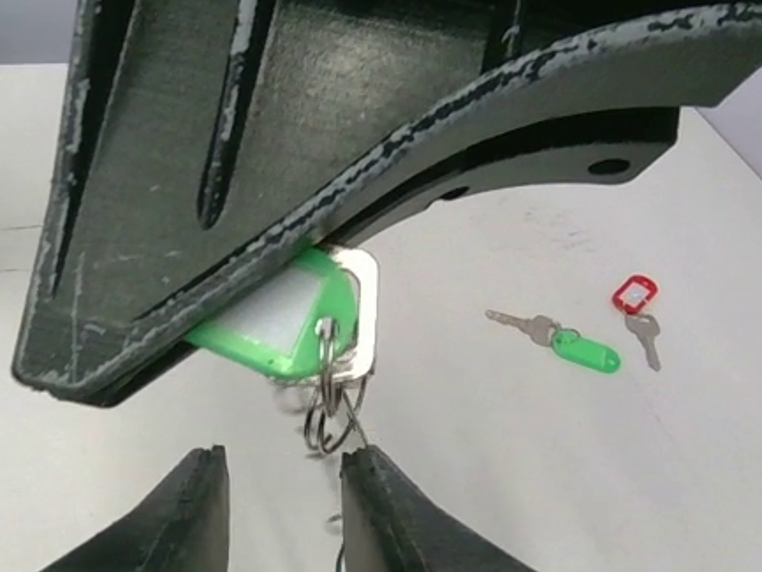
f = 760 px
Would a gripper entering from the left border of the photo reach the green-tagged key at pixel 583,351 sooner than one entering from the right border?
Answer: No
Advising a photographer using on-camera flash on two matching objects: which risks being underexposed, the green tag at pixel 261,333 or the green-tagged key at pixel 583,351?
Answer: The green-tagged key
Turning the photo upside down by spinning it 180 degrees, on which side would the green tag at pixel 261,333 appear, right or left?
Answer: Right
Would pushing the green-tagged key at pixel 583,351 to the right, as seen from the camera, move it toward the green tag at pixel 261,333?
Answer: No
